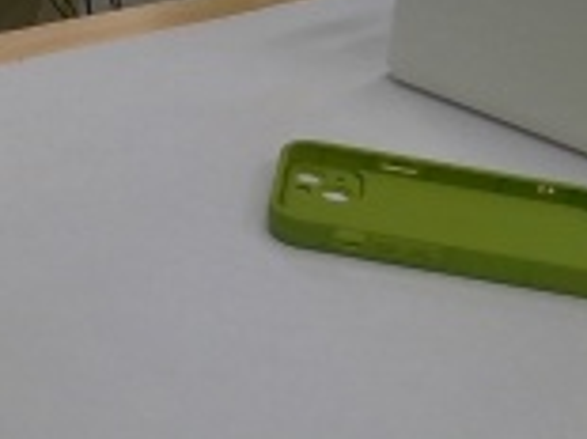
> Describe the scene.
A green phone case lies with its open side up on a pale, flat surface, running past the right edge of the view. Behind it, at the upper right, is part of a plain whitish boxy object. A light wood-coloured strip crosses the top left corner.
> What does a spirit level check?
Whether a surface is level or plumb
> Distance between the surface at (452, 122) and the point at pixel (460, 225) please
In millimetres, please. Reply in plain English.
Around 119 millimetres.
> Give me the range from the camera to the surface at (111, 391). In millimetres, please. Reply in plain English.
The camera is 247 millimetres from the surface at (111, 391).
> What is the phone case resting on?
The phone case is resting on a plain, pale grey-white surface.
